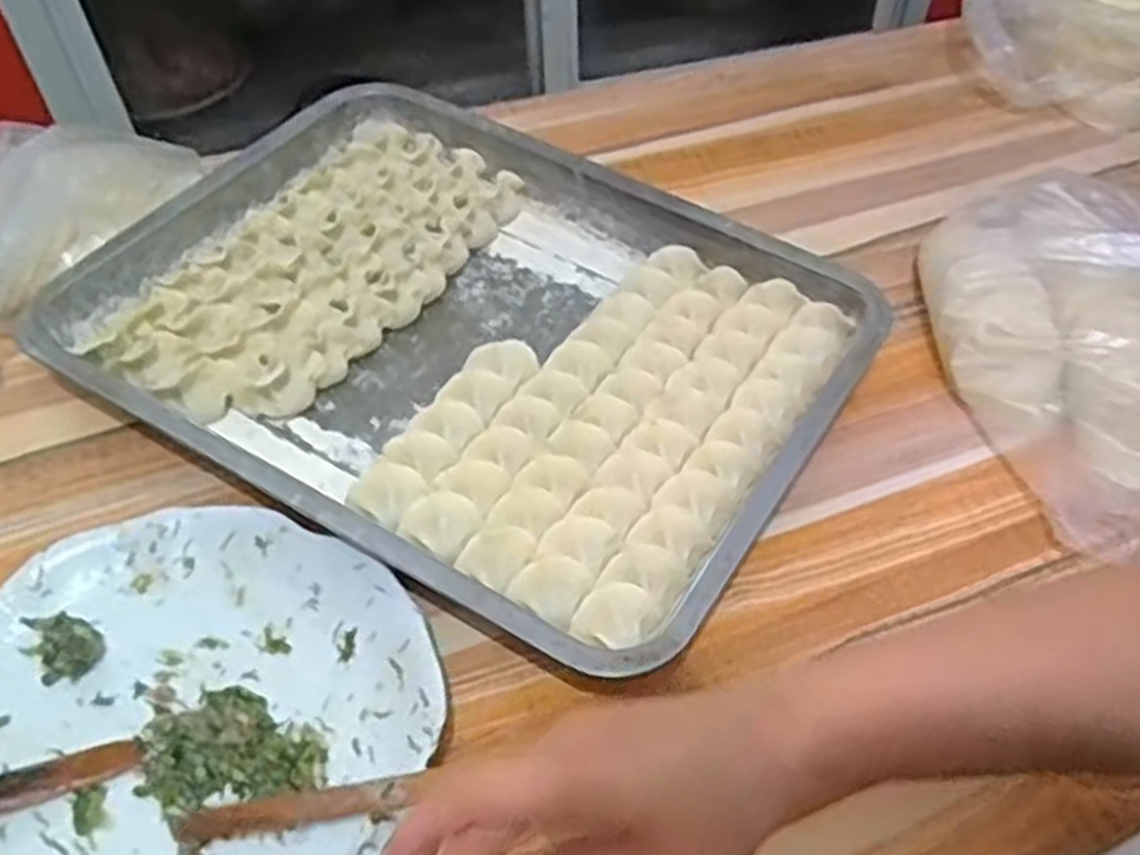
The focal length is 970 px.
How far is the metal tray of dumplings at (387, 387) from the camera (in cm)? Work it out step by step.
Endpoints: (86, 256), (711, 612)
Actual size ≈ 38.8 cm
Size in the image = √((711 − 86)² + (612 − 256)²) = 719 px
Depth = focal length × actual size / size in the image = 970 × 38.8 / 719 = 52.3 cm
